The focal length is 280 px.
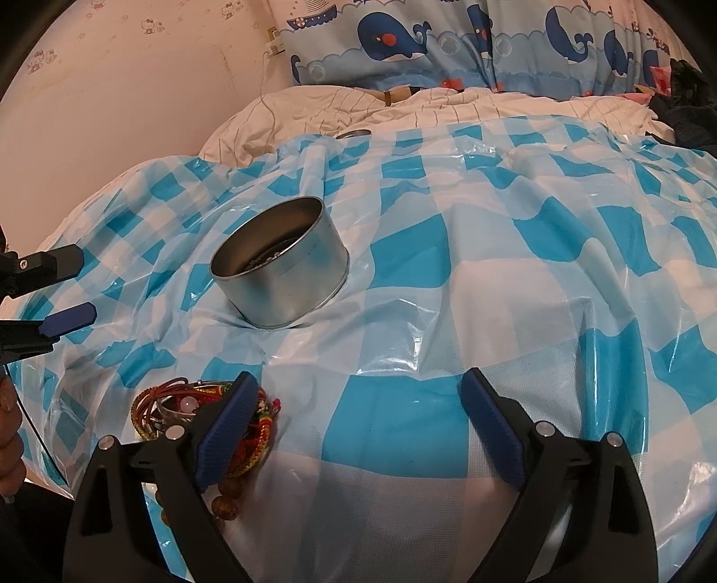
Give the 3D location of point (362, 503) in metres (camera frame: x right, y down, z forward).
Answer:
(0.001, 0.073, 0.079)

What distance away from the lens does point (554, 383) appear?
0.091 meters

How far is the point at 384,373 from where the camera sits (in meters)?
0.132

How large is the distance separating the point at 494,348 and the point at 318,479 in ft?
0.317

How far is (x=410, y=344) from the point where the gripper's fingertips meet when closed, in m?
0.030

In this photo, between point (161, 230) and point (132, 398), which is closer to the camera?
point (132, 398)

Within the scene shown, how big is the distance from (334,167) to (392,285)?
1.104 feet

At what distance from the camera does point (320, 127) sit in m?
0.743

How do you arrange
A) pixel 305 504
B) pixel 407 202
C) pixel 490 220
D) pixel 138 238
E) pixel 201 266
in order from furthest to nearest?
pixel 138 238
pixel 201 266
pixel 407 202
pixel 490 220
pixel 305 504

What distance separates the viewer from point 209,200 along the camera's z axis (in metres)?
0.485

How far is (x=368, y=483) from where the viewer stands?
8.5 centimetres

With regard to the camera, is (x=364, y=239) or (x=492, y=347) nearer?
(x=492, y=347)

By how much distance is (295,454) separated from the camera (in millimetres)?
102

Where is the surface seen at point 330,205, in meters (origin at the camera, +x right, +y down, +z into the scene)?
(-0.034, -0.108, 0.299)

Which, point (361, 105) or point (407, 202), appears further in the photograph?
point (361, 105)

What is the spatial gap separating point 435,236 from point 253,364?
5.69 inches

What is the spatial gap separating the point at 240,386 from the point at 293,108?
1.009 m

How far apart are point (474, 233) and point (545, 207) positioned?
0.065m

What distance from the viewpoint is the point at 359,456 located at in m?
0.094

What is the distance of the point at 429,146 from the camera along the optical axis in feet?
1.163

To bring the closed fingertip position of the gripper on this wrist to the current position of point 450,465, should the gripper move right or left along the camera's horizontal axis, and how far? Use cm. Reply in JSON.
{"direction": "right", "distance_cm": 3.1}

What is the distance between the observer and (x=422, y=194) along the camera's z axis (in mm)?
214

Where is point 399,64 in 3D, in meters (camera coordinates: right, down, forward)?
(0.148, -0.879, 0.739)

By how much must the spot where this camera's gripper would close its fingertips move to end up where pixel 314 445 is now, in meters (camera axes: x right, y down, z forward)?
(-0.020, 0.024, -0.026)

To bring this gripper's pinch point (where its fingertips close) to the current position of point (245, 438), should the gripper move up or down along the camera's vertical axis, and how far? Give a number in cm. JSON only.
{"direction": "down", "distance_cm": 2.6}

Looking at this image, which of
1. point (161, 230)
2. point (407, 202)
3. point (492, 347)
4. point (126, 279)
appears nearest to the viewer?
point (492, 347)

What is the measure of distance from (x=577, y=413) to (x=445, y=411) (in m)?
0.057
